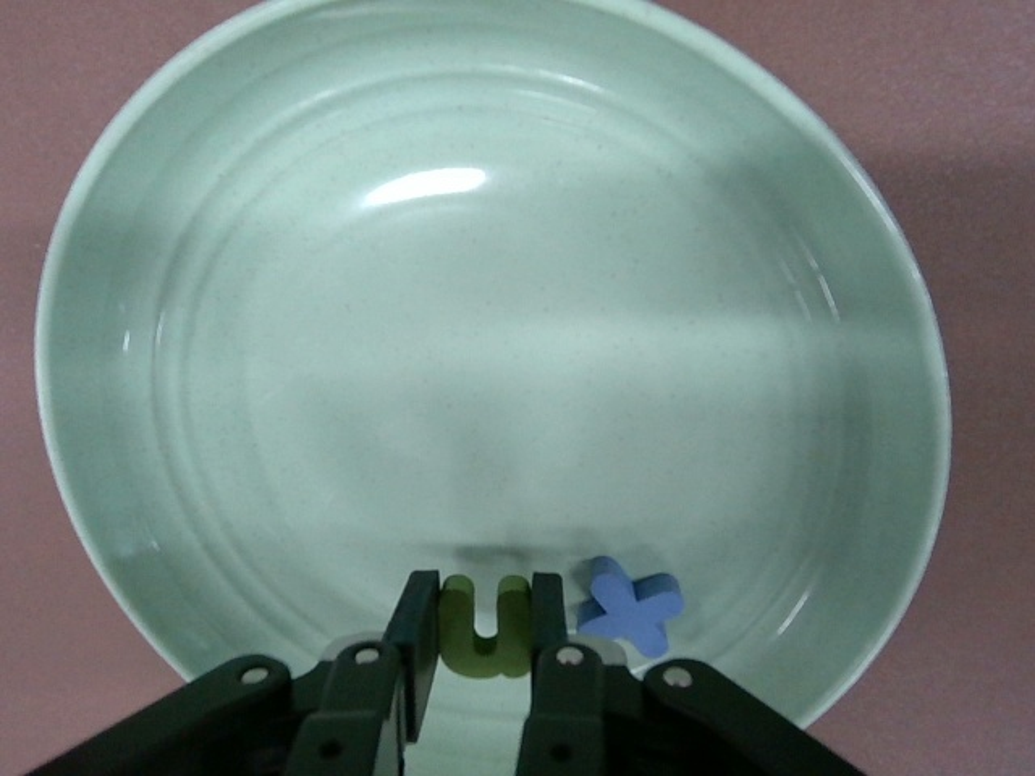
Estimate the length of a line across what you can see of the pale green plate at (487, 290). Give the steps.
Physical size: about 18.5 cm
Opposite edges: (39, 309), (945, 380)
Size in pixels = sqrt((945 - 39)^2 + (380 - 309)^2) = 909 px
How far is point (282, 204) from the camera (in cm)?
14.5
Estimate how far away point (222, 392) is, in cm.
16.4
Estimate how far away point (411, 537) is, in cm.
17.2
